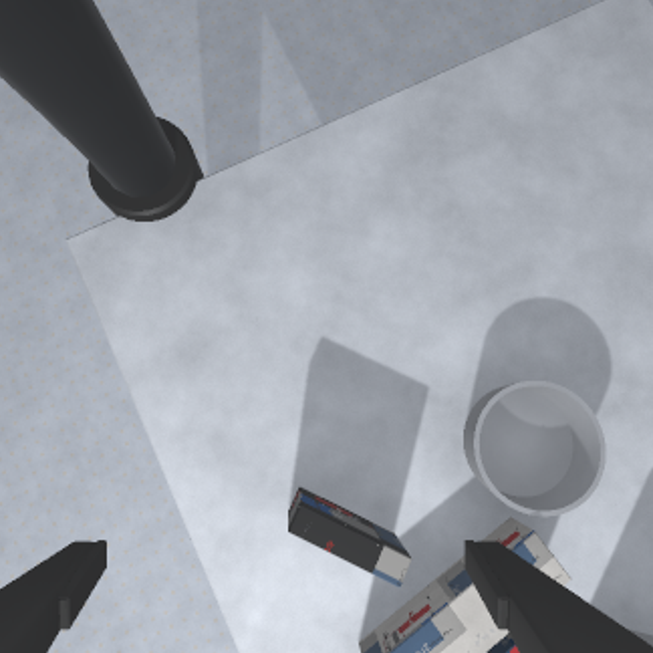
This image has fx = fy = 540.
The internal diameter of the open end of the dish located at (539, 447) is 90 millimeters.
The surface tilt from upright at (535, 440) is 90°.
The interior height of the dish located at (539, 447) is 34 millimeters.
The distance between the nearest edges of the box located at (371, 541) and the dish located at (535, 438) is 76 millimeters.
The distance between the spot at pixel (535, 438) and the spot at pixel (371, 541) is 167 millimeters.
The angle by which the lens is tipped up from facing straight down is 7°.
